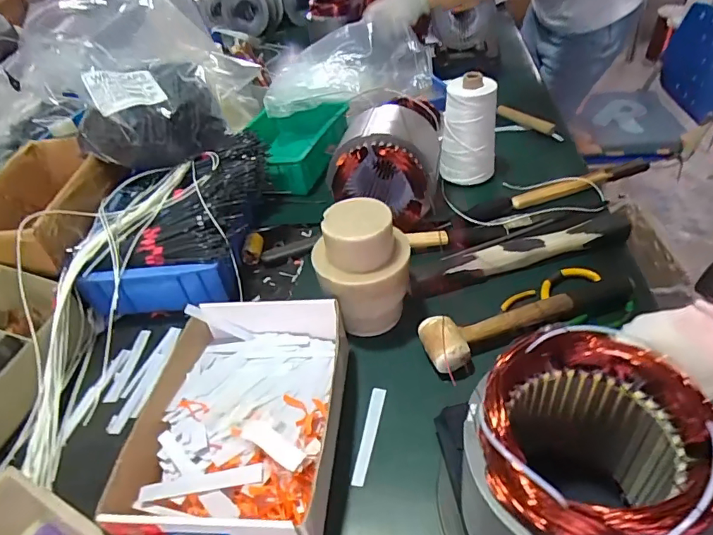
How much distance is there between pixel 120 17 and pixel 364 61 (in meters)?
0.45

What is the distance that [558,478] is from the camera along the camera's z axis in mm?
421

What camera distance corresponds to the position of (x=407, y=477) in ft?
1.51

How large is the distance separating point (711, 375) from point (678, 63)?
5.475ft

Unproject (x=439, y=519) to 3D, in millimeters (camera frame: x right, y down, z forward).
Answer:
(74, 226, 432)

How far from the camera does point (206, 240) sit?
0.62 metres

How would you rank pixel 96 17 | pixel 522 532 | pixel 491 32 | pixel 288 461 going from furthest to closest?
pixel 491 32, pixel 96 17, pixel 288 461, pixel 522 532

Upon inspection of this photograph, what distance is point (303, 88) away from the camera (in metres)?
0.96

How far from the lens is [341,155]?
0.67 m

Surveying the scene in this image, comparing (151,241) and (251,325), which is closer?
(251,325)

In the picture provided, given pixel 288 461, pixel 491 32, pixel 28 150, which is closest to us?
pixel 288 461

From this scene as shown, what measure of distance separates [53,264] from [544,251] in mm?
657

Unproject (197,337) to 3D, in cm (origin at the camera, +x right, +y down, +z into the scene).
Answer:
(-18.6, 8.2, 56.6)

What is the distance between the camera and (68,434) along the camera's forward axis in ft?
1.77

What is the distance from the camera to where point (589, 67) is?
4.360 ft

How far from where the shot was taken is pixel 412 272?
609 mm

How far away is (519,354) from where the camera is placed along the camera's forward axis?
336 millimetres

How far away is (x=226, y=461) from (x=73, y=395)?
278mm

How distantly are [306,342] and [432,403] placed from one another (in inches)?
6.17

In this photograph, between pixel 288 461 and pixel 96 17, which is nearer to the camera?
pixel 288 461

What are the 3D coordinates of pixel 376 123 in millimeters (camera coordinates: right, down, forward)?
(30, -219, 729)

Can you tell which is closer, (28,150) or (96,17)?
(96,17)

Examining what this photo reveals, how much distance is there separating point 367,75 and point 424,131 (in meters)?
0.31
